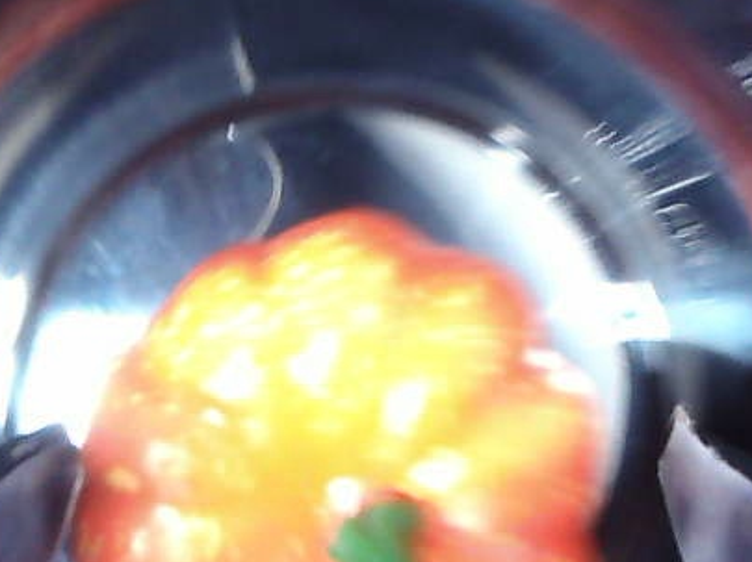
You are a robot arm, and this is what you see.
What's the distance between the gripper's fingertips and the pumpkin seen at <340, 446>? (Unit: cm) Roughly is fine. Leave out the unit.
3
